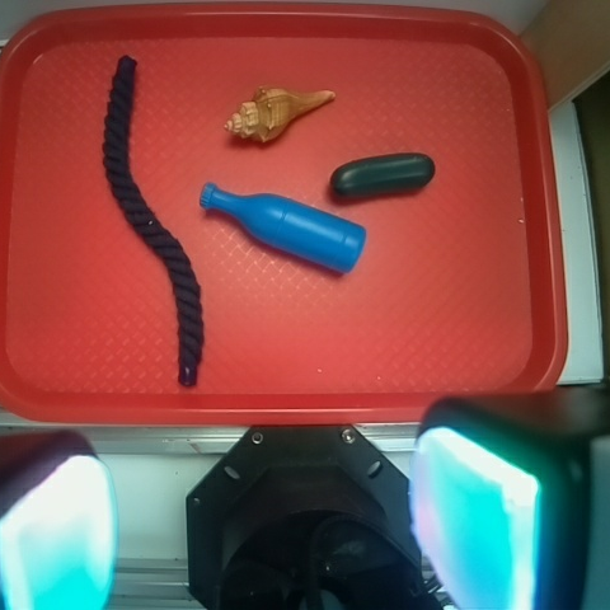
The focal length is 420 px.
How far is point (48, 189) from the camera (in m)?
0.293
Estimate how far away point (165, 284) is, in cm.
29.0
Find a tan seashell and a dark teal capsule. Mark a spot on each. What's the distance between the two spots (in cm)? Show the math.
Tan seashell: pixel (275, 112), depth ≈ 27.1 cm
Dark teal capsule: pixel (383, 176), depth ≈ 28.0 cm
Difference across the image ≈ 8.3 cm
Depth difference = 28.0 − 27.1 = 0.9 cm
Straight-line distance = √(difference across the image² + depth difference²) = √(8.3² + 0.9²) = 8.3 cm
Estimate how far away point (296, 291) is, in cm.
29.2
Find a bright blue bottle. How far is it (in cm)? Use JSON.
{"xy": [287, 229], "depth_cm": 27.0}
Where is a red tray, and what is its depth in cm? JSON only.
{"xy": [529, 318], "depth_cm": 29.5}
